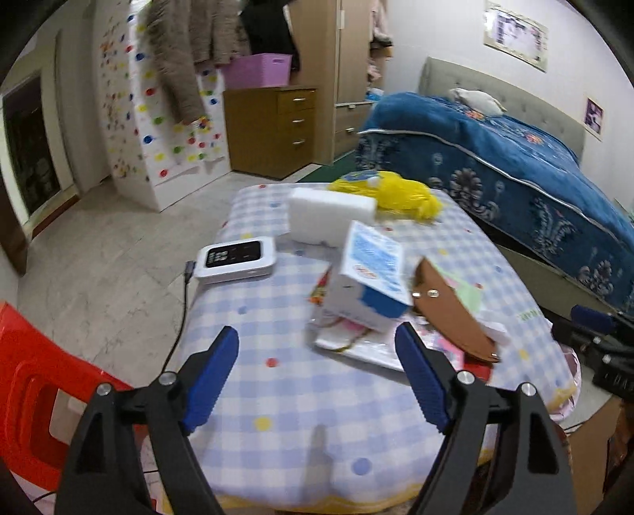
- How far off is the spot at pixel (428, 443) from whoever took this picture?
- About 14.2cm.
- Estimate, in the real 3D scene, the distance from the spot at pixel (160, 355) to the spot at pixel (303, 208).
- About 67.0cm.
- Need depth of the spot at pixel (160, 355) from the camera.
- About 61.1cm.
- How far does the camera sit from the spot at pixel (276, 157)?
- About 134.8cm.
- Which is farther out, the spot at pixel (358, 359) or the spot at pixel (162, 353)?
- The spot at pixel (162, 353).
